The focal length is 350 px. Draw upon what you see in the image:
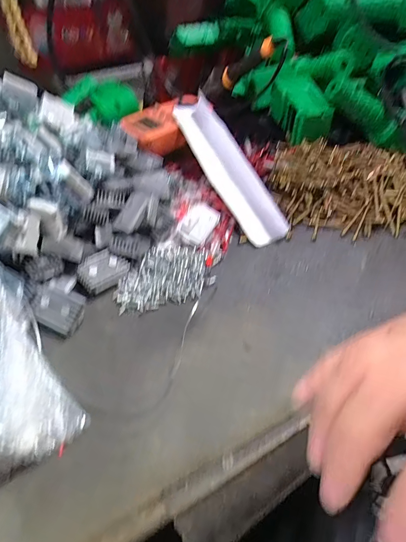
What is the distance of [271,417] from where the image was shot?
0.883ft

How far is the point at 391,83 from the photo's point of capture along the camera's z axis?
0.527m

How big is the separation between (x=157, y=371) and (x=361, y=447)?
18.9cm

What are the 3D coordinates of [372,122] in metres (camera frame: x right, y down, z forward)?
(0.255, -0.224, 0.535)

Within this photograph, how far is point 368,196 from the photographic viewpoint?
433mm

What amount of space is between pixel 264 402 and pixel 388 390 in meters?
0.150

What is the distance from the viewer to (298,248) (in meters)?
0.394

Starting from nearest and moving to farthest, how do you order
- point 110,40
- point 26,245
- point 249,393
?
point 249,393 → point 26,245 → point 110,40

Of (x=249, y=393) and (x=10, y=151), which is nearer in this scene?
(x=249, y=393)

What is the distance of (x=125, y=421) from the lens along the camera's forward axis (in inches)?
10.64

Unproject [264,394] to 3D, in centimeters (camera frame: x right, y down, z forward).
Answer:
(5.0, 9.9, 28.5)

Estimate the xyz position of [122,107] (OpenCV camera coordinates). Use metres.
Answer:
(-0.117, -0.237, 0.513)

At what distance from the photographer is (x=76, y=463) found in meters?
0.249

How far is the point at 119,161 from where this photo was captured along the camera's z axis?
435 mm

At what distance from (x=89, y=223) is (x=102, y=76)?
362 millimetres

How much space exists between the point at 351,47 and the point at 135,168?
17.28 inches

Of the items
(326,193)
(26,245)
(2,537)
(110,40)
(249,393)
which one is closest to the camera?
(2,537)

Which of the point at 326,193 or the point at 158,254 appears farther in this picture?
the point at 326,193

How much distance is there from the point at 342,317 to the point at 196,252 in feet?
0.526

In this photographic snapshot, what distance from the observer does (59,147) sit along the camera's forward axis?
39.7 cm

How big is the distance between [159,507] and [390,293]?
0.280 m

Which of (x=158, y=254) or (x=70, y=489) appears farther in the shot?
(x=158, y=254)

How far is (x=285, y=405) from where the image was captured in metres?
0.275
